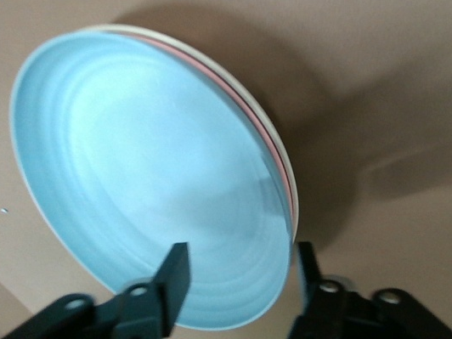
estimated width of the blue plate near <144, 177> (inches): 7.4
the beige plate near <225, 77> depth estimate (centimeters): 16.0
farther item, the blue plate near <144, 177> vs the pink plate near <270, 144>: blue plate
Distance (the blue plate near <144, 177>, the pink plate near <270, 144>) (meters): 0.107
